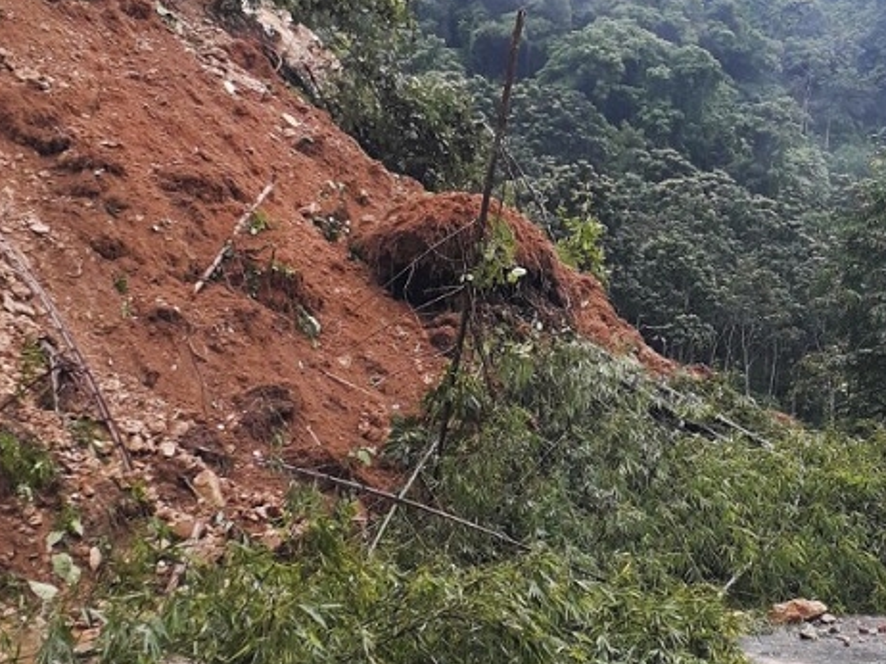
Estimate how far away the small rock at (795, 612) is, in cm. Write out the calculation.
Edges: (768, 615), (827, 606)
Actual size ~ 34.5 cm
Size in pixels = sqrt((827 - 768)**2 + (615 - 606)**2) = 60 px
Focal length ~ 1090 px
Depth = focal length * actual size / size in pixels = 1090 * 34.5 / 60 = 626.8 cm
